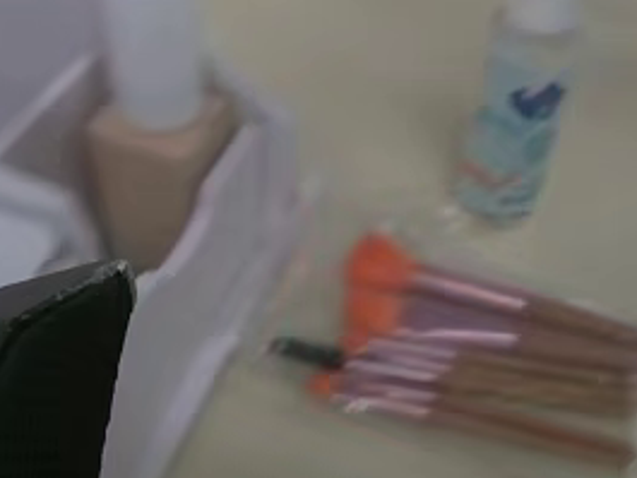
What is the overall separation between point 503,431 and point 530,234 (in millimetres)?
93

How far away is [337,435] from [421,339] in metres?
0.045

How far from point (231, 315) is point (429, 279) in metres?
0.071

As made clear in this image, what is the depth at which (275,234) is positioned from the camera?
31.6 centimetres

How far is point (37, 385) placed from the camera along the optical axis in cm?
7.6

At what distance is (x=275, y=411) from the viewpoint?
0.942ft

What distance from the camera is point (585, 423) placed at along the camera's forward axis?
0.290 metres

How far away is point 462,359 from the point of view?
0.992 feet

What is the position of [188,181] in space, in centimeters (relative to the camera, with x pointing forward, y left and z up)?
(26.6, 3.6, 1.6)

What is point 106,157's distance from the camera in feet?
0.865

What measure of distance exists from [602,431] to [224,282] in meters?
0.124

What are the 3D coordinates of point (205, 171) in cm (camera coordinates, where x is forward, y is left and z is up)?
(27.2, 3.2, 1.9)

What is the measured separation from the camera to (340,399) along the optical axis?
0.951 feet

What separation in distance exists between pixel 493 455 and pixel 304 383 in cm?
6.2

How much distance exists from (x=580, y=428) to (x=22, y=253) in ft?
0.617

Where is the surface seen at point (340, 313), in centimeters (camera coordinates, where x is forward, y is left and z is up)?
(31.5, -0.7, -2.4)

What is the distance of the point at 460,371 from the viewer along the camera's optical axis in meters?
0.299

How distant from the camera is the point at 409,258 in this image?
1.081 ft
